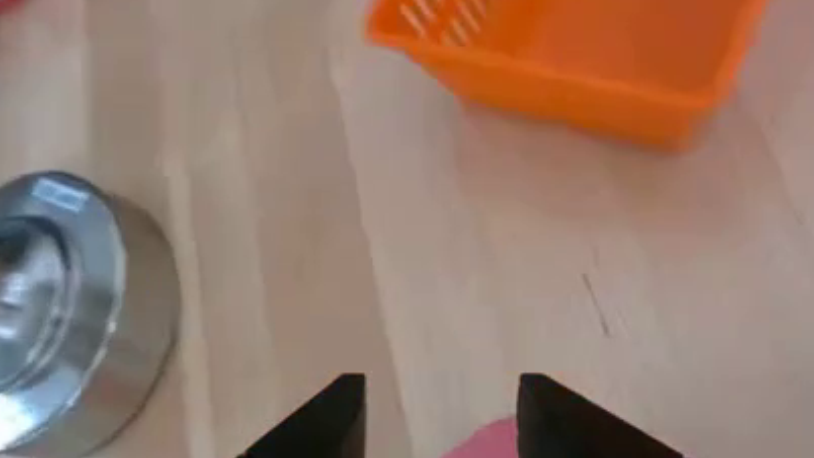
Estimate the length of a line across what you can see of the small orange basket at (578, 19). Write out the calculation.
Real span: about 11.2 cm
Edges: (367, 32), (752, 32)
Apparent span = 752 - 367 = 385 px
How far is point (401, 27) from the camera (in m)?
0.22
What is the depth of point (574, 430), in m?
0.08
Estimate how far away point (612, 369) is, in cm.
21.0
